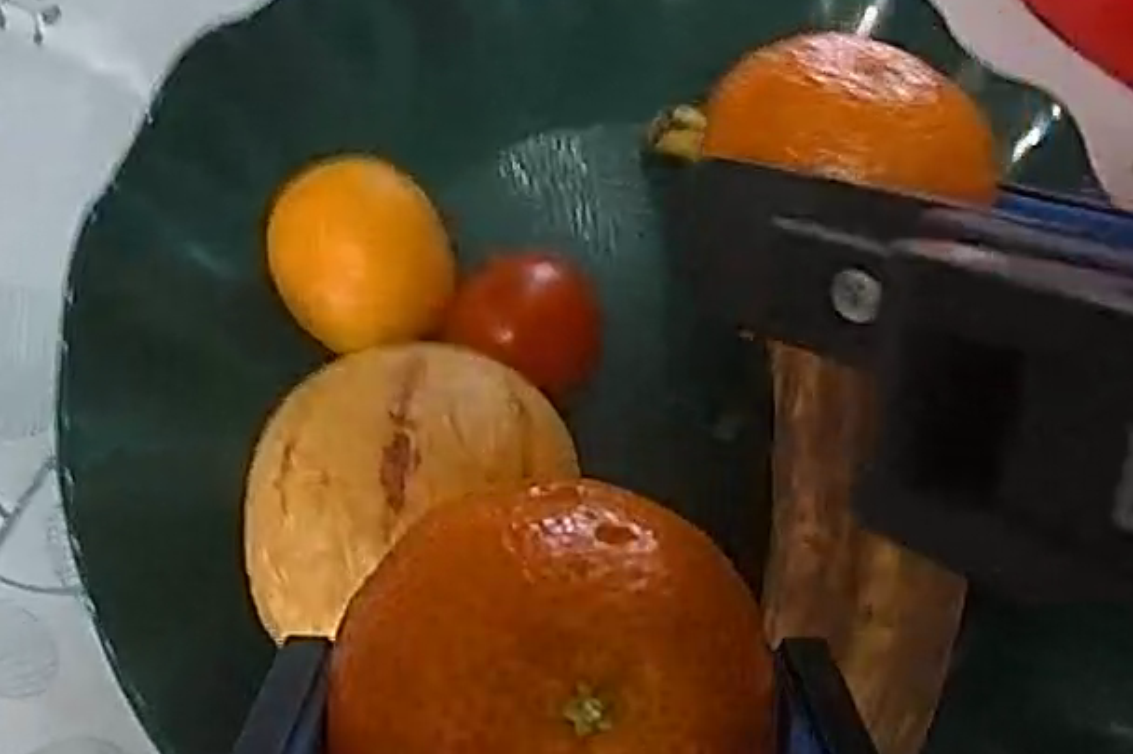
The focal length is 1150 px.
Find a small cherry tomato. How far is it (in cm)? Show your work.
Location: (528, 308)
Endpoints: (466, 278), (600, 349)
Apparent size = sqrt((600 - 466)**2 + (349 - 278)**2) = 152 px
True size ~ 2.7 cm
Depth = focal length * true size / apparent size = 1150 * 2.7 / 152 = 20.4 cm
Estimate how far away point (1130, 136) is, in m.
0.306
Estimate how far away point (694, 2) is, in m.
0.255
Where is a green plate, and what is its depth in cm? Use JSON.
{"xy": [507, 56], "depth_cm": 24.1}
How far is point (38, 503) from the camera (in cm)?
18.8
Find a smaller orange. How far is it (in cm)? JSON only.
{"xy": [839, 107], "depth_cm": 13.3}
